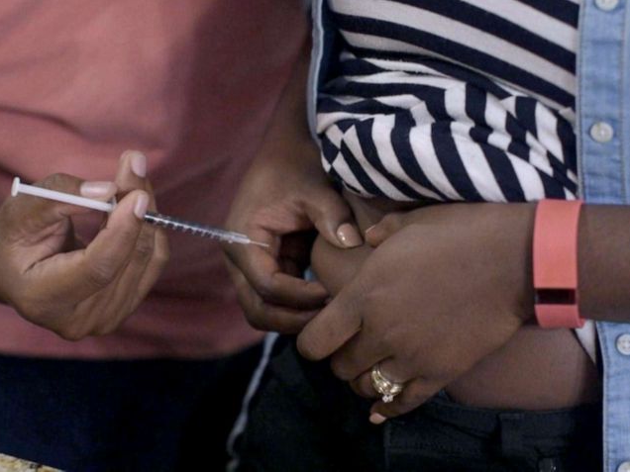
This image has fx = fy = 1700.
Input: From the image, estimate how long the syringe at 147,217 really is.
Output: 5.5 inches
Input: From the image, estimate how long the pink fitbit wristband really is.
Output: 2.3 inches
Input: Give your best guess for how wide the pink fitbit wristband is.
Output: 0.8 inches
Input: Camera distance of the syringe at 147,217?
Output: 35.9 inches
